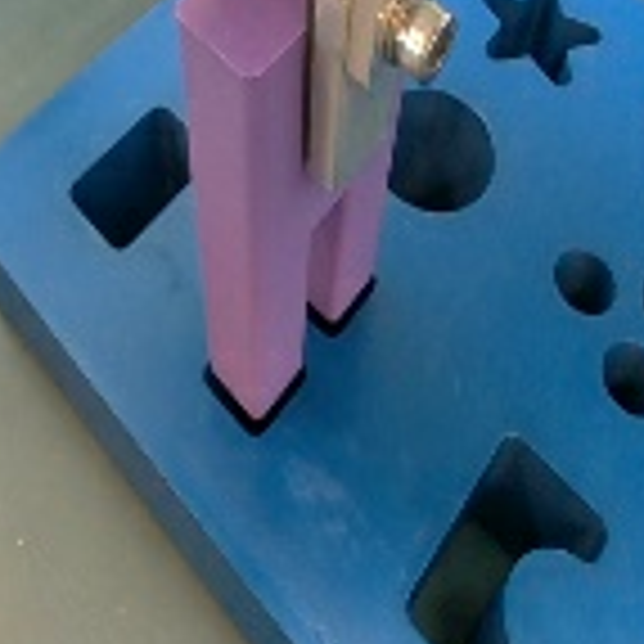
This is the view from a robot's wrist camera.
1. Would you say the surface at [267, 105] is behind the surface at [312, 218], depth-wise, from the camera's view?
Nope.
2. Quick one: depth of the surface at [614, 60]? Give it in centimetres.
26.3 cm.
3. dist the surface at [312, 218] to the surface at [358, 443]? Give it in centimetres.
5.6 cm.
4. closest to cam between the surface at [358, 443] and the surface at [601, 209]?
The surface at [358, 443].
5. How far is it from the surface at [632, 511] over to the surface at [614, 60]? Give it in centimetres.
13.1 cm.
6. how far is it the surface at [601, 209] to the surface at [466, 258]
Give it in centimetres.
4.9 cm.
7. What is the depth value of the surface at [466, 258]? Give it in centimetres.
22.3 cm.
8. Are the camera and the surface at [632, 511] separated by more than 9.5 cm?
Yep.
